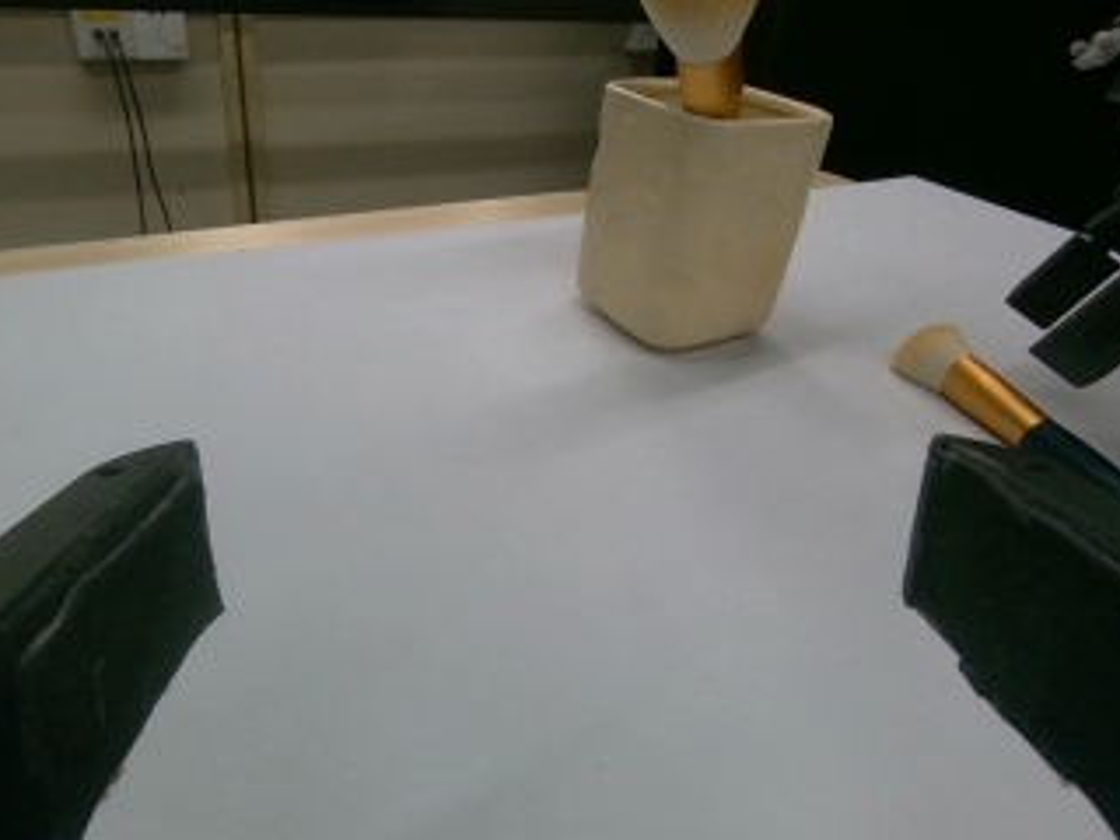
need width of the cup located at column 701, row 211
9.7 centimetres
